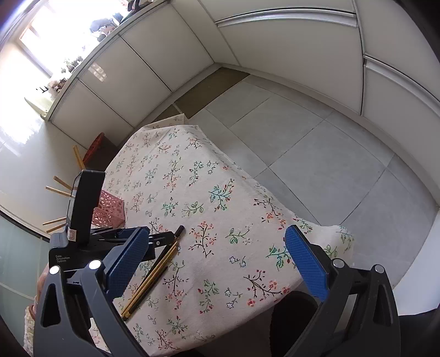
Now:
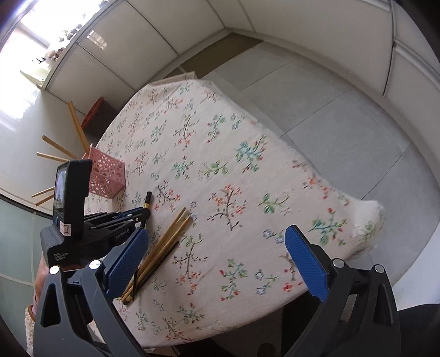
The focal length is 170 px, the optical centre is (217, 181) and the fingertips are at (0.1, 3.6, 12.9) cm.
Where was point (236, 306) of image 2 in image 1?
[212, 318]
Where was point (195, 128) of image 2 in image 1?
[180, 173]
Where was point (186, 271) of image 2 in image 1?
[172, 290]
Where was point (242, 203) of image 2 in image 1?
[214, 236]
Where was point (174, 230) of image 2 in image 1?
[164, 257]
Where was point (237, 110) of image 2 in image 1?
[213, 156]
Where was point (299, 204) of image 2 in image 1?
[258, 235]
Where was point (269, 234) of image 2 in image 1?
[234, 259]
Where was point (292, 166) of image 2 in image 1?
[253, 204]
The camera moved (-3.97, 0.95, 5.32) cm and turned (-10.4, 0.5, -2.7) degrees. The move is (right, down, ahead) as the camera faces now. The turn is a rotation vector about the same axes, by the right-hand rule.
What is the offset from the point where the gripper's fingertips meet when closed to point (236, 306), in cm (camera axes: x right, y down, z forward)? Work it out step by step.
Same point in image 1: (212, 318)
Lens distortion: too large to triangulate
Depth by eye ≈ 15.7 cm
Right of the camera ≈ 2.3 cm
Down from the camera ≈ 14.5 cm
Offset = (right, down, depth) - fingertips = (2.3, 14.5, 15.7) - (0.1, 3.6, 12.9) = (2.2, 10.9, 2.8) cm
Is that point where the fingertips would close? no
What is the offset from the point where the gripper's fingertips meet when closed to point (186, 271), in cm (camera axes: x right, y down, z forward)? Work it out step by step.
Same point in image 1: (172, 290)
Lens distortion: too large to triangulate
Depth by eye ≈ 20.2 cm
Right of the camera ≈ -4.2 cm
Down from the camera ≈ 12.0 cm
Offset = (right, down, depth) - fingertips = (-4.2, 12.0, 20.2) - (0.1, 3.6, 12.9) = (-4.3, 8.4, 7.3) cm
Is that point where the fingertips would close? no
